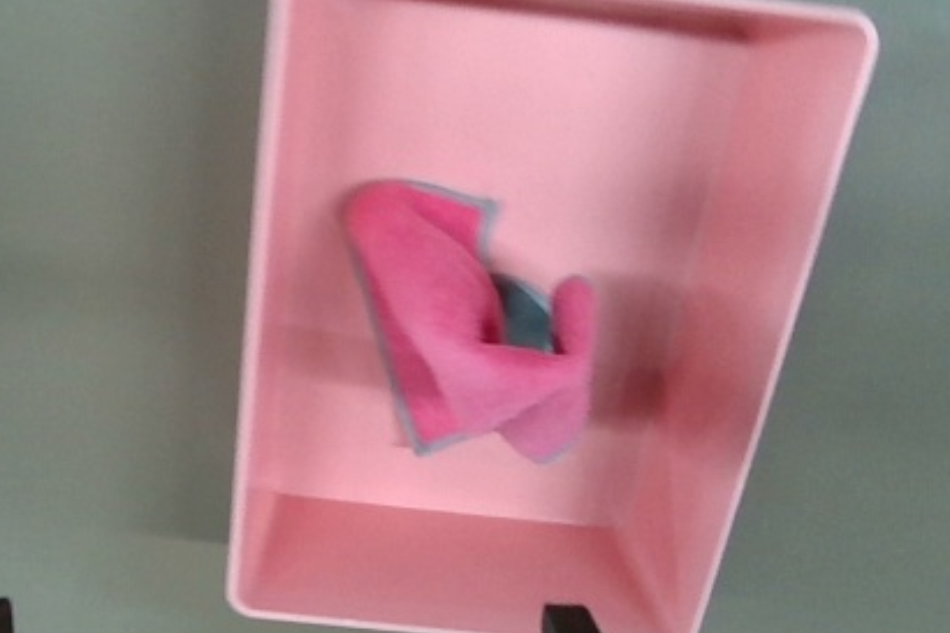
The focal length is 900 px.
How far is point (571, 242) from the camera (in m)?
0.491
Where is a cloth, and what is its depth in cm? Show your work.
Pixel: (471, 346)
Edges: (382, 344), (588, 283)
Size in pixels = √((588 - 382)² + (344 - 283)²) = 215 px
Actual size ≈ 11.9 cm
Distance = focal length · actual size / size in pixels = 900 · 11.9 / 215 = 49.8 cm
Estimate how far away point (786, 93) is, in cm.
41.6
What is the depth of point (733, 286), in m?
0.451
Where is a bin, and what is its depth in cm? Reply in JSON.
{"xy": [316, 270], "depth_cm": 49.8}
